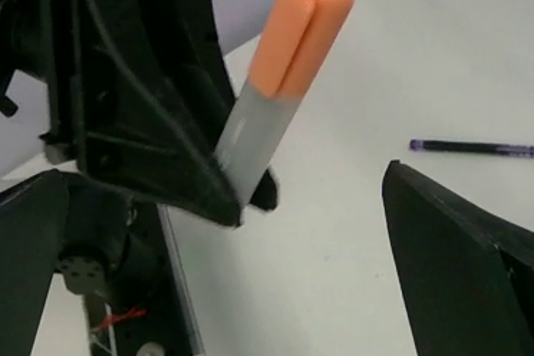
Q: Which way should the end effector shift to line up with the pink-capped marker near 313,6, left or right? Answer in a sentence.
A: I'd say right.
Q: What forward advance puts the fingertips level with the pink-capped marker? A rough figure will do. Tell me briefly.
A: Approx. 4 cm.
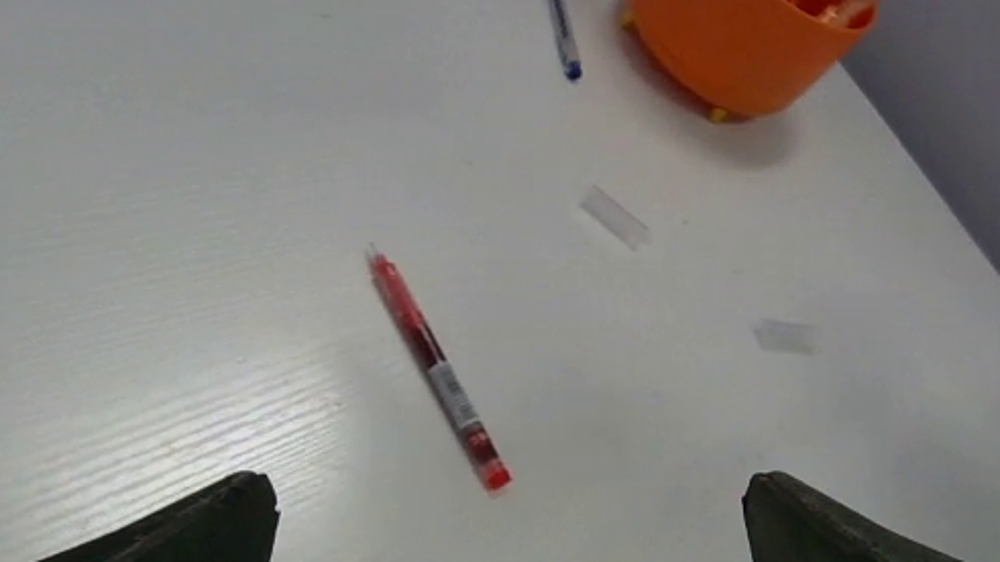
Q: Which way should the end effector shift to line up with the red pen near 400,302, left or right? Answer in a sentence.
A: I'd say left.
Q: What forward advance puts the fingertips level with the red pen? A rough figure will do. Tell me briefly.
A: Approx. 17 cm.
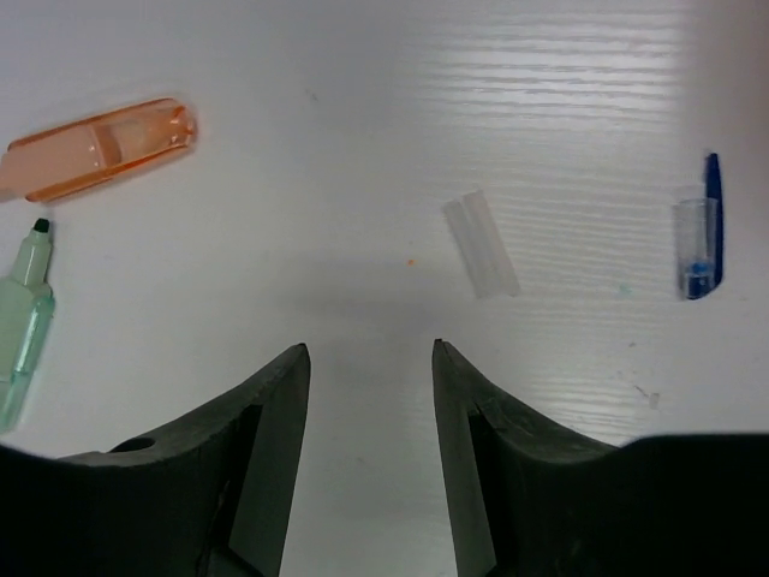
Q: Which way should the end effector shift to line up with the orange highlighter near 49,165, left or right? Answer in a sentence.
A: I'd say left.
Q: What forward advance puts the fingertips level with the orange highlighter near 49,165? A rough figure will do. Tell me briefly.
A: Approx. 9 cm.
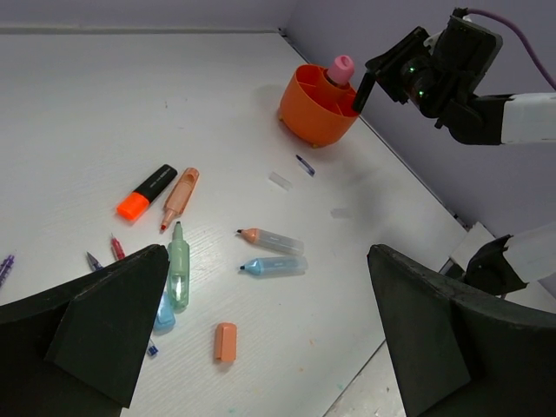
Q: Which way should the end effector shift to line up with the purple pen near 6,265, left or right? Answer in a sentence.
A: I'd say left.
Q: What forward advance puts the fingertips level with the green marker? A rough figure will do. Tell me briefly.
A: Approx. 15 cm.
